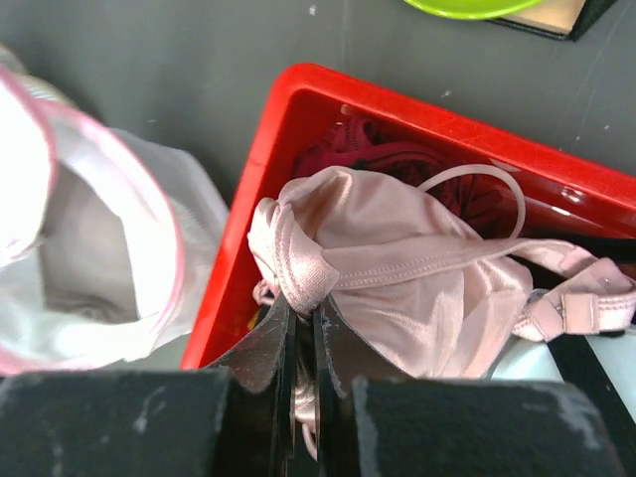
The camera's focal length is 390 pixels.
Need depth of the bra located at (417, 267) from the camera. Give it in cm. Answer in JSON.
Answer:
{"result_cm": 16.2}
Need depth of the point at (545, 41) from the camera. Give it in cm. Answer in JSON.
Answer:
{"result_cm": 24.0}
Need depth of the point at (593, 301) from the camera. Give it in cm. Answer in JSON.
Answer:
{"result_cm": 18.3}
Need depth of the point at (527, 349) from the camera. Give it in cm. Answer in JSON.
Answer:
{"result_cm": 18.9}
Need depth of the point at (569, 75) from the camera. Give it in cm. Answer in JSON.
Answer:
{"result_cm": 23.9}
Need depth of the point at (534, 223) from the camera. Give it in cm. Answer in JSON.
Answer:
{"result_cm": 24.6}
